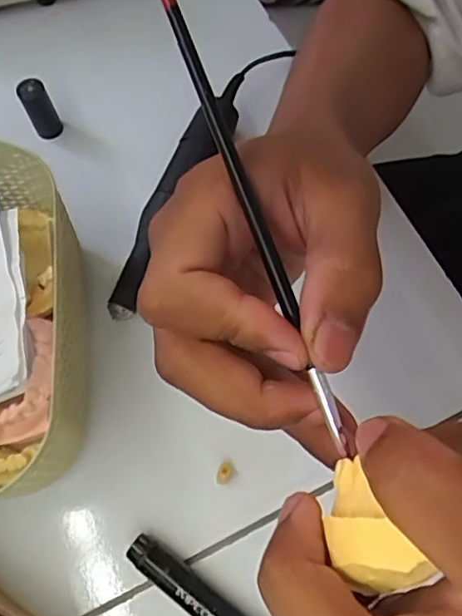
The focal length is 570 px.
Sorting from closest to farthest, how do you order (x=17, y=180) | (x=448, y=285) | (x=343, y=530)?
1. (x=343, y=530)
2. (x=17, y=180)
3. (x=448, y=285)

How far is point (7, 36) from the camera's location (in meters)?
0.441

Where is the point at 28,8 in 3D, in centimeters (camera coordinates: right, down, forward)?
(-15.3, -22.7, 42.5)

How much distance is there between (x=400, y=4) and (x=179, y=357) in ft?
0.939

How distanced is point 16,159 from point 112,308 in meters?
0.094

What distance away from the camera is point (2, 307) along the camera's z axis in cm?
27.7

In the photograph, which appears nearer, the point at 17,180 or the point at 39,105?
the point at 17,180

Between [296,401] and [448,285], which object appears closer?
[296,401]

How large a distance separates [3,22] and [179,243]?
37.4cm

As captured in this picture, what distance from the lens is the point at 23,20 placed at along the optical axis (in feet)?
1.418

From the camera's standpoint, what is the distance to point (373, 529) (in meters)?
0.135

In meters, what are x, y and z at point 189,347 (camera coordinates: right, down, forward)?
(-0.012, 0.011, 0.172)

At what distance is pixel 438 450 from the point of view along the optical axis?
122mm

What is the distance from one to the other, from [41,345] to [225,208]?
0.511ft

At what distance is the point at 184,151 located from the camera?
0.350 metres

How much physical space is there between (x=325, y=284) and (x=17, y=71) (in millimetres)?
404

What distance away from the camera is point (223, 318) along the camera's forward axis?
0.161m

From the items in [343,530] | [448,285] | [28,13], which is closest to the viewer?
[343,530]

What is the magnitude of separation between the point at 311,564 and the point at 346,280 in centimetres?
7.4

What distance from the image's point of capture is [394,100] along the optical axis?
1.094 ft

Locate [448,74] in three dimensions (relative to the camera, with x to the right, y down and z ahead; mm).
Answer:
(143, -153, 366)

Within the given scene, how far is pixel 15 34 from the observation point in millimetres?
440

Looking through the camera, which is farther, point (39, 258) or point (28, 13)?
point (28, 13)
